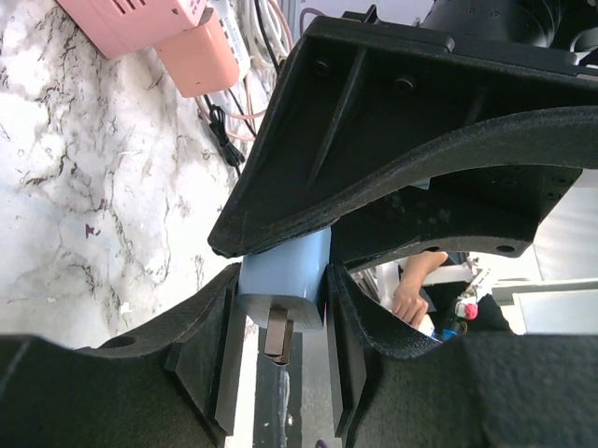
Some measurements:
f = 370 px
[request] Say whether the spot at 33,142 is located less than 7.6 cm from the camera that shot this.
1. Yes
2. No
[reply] 2
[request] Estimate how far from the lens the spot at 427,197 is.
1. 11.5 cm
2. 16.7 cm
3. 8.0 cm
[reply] 2
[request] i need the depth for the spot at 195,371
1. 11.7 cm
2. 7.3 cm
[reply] 2
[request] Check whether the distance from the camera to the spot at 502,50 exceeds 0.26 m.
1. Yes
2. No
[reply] 2
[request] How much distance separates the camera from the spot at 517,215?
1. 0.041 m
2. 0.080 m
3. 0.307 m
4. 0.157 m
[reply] 4
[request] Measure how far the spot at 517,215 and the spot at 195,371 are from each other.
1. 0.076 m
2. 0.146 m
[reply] 2
